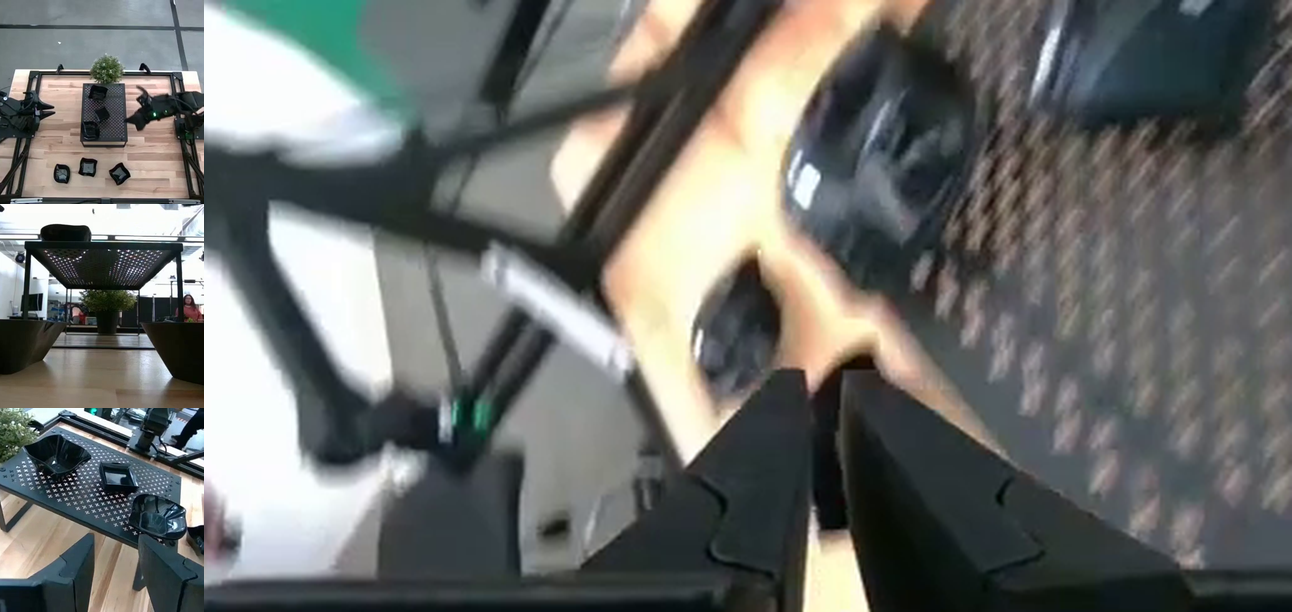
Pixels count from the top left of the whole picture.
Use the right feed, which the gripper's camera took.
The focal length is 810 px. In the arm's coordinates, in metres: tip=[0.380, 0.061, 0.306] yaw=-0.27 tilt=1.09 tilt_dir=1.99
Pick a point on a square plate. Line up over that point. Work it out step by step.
Square plate: at (1168, 15)
Where the gripper would land: (1276, 493)
Offset right in the image ≈ 0.006 m, ignoring height (the point only appears left of the landing spot because of the viewpoint)
Offset up in the image ≈ 0.135 m
Image right, in the arm's axes = (cos(yaw), sin(yaw)) = (cos(-0.27), sin(-0.27)) = (0.964, -0.267)
Image up, in the arm's axes = (-sin(yaw), cos(yaw)) = (0.267, 0.964)
Move = offset right × image right + offset up × image up = 0.006 × (0.964, -0.267) + 0.135 × (0.267, 0.964) = (0.042, 0.129) m
New position = tip + move = (0.380, 0.061) + (0.042, 0.129) = (0.422, 0.190) m
Distance to move = √(0.042² + 0.129²) = 0.136 m
Lined up already (within 0.02 m)? 0.136 ≥ 0.02, so no
